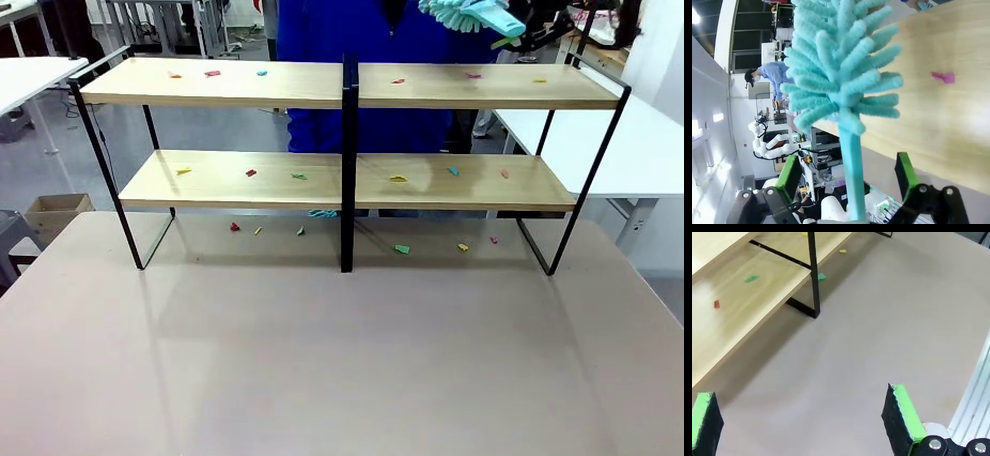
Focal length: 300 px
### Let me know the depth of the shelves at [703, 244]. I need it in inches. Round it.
about 15 inches

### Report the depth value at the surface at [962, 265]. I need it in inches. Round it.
about 34 inches

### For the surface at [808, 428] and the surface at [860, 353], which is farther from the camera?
the surface at [860, 353]

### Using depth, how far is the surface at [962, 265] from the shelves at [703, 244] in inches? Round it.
about 30 inches

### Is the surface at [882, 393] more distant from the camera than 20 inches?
yes

